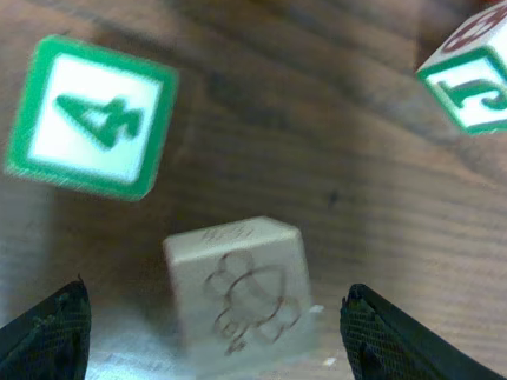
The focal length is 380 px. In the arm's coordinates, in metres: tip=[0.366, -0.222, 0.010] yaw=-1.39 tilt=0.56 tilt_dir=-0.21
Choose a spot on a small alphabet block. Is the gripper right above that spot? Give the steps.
Small alphabet block: at (506, 72)
Going straight down, the gripper lands at: (214, 303)
Error right in the image ~ 0.079 m
Error up in the image ~ 0.062 m
Image right, in the arm's axes = (cos(yaw), sin(yaw)) = (cos(-1.39), sin(-1.39)) = (0.180, -0.984)
Image up, in the arm's axes = (-sin(yaw), cos(yaw)) = (0.984, 0.180)
Move = error right * image right + error up * image up = 0.079 * (0.180, -0.984) + 0.062 * (0.984, 0.180) = (0.075, -0.067) m
Goal = tip + move = (0.366, -0.222) + (0.075, -0.067) = (0.441, -0.289) m
Distance to move = sqrt(0.075**2 + (-0.067)**2) = 0.101 m
Lined up (within 0.02 m)? 0.101 >= 0.02, so no
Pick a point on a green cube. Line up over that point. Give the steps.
Green cube: at (92, 119)
Going straight down, the gripper lands at: (214, 303)
Error right in the image ~ -0.029 m
Error up in the image ~ 0.043 m
Image right, in the arm's axes = (cos(yaw), sin(yaw)) = (cos(-1.39), sin(-1.39)) = (0.180, -0.984)
Image up, in the arm's axes = (-sin(yaw), cos(yaw)) = (0.984, 0.180)
Move = error right * image right + error up * image up = -0.029 * (0.180, -0.984) + 0.043 * (0.984, 0.180) = (0.037, 0.036) m
Goal = tip + move = (0.366, -0.222) + (0.037, 0.036) = (0.403, -0.186) m
Distance to move = sqrt(0.037**2 + 0.036**2) = 0.052 m
Lined up to begin with (within 0.02 m)? 0.052 >= 0.02, so no
